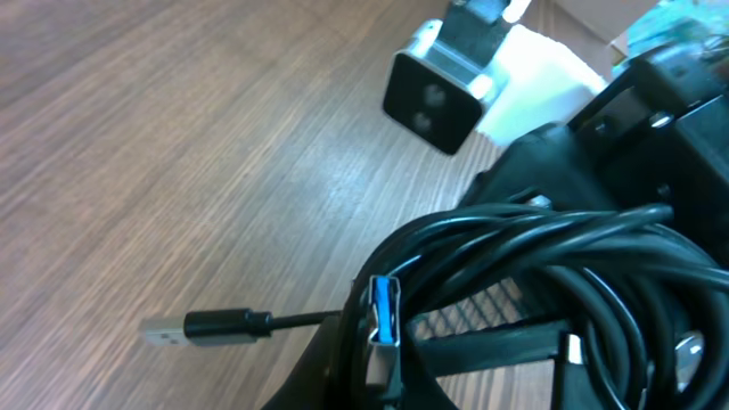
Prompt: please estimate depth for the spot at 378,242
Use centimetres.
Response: 30.9 cm.

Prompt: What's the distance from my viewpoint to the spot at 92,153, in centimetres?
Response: 24.7 cm.

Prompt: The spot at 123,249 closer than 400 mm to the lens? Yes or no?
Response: Yes.

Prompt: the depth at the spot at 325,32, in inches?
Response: 15.6 in.

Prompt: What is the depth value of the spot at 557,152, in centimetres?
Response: 11.7 cm.

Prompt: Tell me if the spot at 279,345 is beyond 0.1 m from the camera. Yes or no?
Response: Yes.

